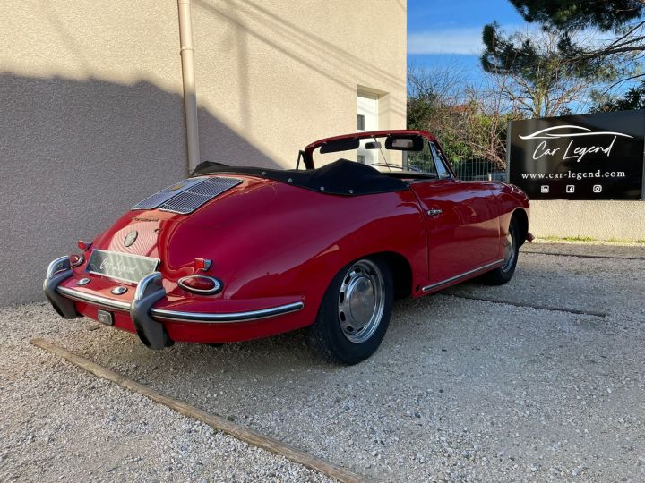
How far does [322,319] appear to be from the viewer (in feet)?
8.82

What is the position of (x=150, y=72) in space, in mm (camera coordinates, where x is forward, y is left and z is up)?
(5430, 1970, 1949)

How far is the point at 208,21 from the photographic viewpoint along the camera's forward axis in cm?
602

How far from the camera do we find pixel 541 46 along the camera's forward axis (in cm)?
1295

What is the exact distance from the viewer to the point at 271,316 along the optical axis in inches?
94.7

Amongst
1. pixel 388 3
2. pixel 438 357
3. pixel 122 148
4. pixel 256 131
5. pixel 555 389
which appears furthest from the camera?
pixel 388 3

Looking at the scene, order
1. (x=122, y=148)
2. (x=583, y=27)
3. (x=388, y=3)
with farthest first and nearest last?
(x=583, y=27) > (x=388, y=3) > (x=122, y=148)

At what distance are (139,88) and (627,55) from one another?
12.5 m

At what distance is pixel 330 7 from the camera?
26.2 ft

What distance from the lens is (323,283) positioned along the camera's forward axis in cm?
263

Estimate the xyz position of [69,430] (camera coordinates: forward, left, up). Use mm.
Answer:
(2357, 1262, -945)

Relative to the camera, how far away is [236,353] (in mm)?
3227

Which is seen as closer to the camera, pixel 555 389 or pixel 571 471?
pixel 571 471

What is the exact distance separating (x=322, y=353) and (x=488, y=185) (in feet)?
8.47

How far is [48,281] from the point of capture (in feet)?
9.57

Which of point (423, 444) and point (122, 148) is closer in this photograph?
point (423, 444)

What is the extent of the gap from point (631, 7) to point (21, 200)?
1399cm

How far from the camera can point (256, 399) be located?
103 inches

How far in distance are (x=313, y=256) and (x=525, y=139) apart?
7.37 m

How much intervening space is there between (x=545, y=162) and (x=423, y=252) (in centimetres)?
626

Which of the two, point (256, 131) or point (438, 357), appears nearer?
point (438, 357)

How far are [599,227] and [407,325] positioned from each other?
5.91 metres

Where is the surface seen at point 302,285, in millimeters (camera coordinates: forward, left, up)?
(2523, 108, -237)
